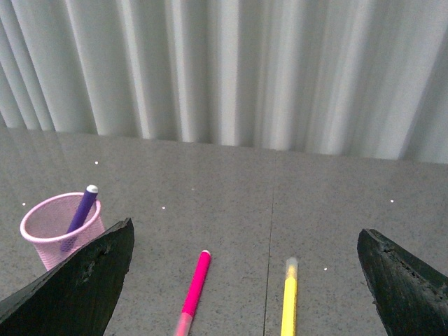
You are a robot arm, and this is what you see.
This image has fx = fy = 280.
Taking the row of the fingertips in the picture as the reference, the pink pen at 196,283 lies below it.
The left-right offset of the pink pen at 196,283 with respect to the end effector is 0.04 m to the left.
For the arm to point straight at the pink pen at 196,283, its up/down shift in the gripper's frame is 0.23 m down.
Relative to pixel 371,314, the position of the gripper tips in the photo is higher.
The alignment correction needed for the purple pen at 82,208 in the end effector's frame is 0.18 m to the left and 0.14 m down.
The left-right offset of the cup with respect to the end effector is 0.23 m to the left.
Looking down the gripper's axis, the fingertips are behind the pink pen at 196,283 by 0.16 m.
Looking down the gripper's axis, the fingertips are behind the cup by 0.21 m.
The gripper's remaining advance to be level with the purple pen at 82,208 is 0.20 m.
